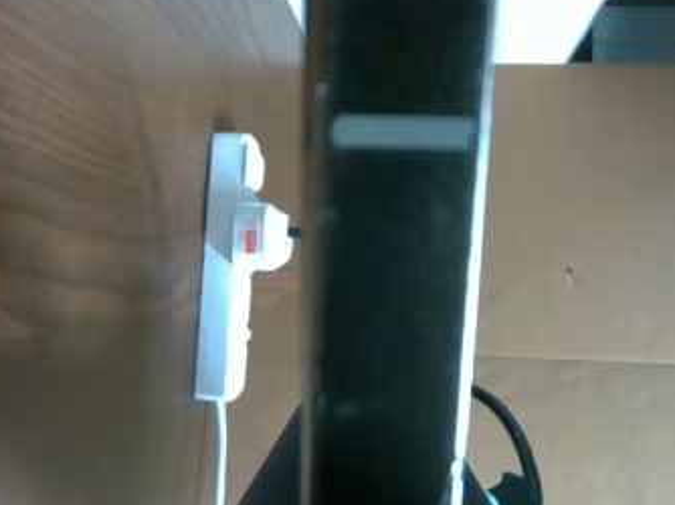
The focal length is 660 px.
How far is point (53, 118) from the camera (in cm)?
29.9
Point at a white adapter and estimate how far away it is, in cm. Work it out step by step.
Pixel: (247, 225)
Opposite edges: (237, 394), (255, 140)
Size in pixels = √((255 − 237)² + (394 − 140)²) = 255 px
Actual size ≈ 20.6 cm
Distance from the camera = focal length × actual size / size in pixels = 660 × 20.6 / 255 = 53.3 cm
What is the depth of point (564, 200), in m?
0.909
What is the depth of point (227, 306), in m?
0.512
